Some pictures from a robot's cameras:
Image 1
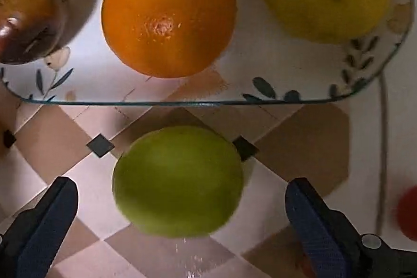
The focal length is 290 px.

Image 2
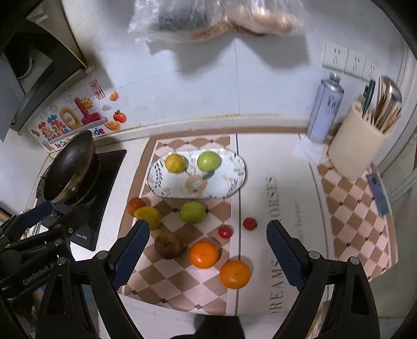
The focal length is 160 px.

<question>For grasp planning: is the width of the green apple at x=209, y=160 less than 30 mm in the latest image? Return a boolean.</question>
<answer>False</answer>
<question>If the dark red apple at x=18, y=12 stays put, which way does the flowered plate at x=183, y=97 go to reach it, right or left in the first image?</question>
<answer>Left.</answer>
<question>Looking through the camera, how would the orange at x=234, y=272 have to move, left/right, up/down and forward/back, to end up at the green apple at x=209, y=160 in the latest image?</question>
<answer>Left 49 mm, up 225 mm, forward 148 mm.</answer>
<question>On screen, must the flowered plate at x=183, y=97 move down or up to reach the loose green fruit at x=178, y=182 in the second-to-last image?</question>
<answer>Down.</answer>
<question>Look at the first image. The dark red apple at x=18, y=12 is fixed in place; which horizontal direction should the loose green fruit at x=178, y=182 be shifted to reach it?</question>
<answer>Left.</answer>
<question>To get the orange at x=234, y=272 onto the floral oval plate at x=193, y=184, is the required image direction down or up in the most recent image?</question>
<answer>Up.</answer>
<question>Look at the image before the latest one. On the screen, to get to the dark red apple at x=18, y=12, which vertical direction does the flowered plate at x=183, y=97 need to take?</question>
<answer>Up.</answer>
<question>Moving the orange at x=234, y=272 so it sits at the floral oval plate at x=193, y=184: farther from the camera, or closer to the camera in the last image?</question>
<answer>Farther.</answer>
